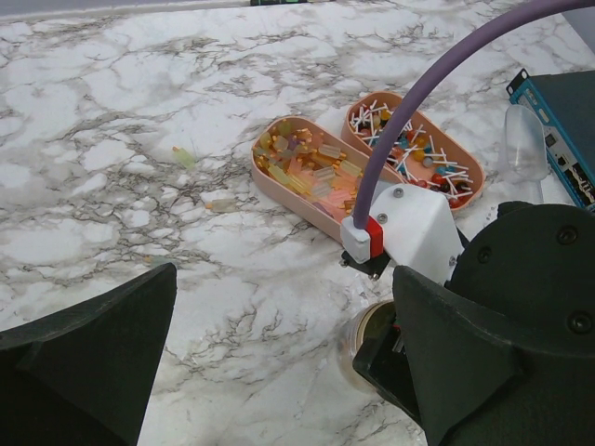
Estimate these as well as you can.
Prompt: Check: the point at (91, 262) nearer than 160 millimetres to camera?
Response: nope

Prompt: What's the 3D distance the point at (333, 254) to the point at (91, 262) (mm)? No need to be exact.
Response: 264 millimetres

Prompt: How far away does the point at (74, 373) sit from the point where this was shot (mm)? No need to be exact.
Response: 82 millimetres

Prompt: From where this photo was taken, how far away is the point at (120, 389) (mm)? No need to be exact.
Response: 103 millimetres

